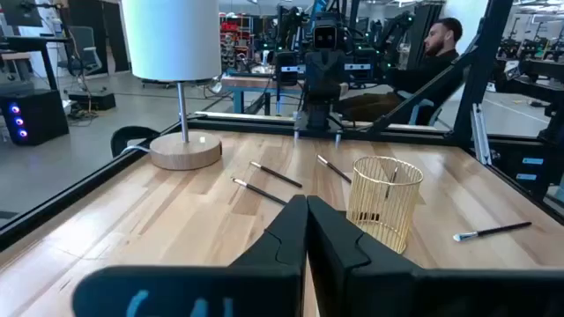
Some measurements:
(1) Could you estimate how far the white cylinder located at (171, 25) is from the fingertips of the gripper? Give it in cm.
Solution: 45 cm
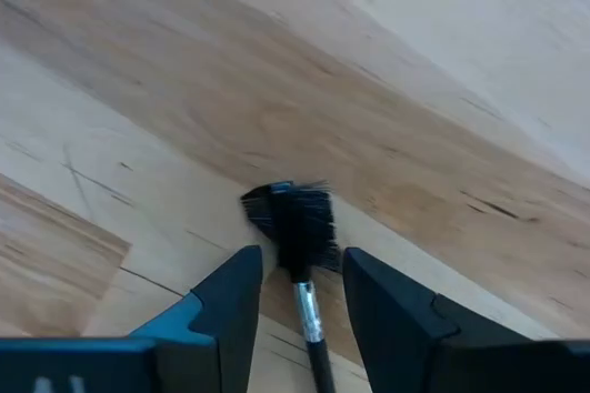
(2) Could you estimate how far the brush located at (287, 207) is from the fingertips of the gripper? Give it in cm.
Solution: 2 cm
